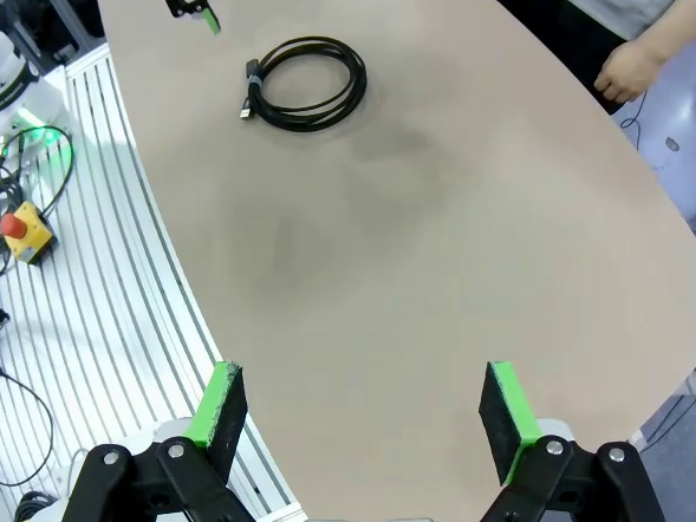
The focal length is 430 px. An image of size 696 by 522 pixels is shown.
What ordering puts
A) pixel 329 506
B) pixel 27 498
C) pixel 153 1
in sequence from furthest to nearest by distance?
pixel 153 1, pixel 27 498, pixel 329 506

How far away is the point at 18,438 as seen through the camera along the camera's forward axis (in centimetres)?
53.0

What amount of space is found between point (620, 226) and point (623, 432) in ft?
0.817

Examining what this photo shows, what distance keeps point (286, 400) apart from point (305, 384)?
0.026 m

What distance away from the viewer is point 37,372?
567 mm

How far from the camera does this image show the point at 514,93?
1.715ft

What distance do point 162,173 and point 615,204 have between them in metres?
0.572

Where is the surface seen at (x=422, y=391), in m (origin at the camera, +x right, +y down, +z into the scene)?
(0.074, 0.129, 0.410)

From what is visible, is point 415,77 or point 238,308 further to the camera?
point 415,77

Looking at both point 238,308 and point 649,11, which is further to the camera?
point 649,11

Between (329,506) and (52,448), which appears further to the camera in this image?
(52,448)

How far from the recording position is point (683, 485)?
1.035m

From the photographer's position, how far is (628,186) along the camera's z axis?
1.566 feet

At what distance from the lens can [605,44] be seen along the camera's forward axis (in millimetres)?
608

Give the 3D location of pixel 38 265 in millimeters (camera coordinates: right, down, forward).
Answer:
(-551, 5, 627)

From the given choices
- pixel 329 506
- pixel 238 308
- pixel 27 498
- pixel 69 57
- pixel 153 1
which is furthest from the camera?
pixel 69 57

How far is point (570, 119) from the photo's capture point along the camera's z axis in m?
0.510

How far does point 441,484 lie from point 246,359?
235mm

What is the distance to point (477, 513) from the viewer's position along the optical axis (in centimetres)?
36.8

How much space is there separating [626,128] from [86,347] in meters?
1.996

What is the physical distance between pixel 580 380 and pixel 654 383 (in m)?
0.107

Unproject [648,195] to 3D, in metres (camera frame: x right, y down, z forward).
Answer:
(0.401, -0.090, 0.473)

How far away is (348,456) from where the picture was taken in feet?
1.286
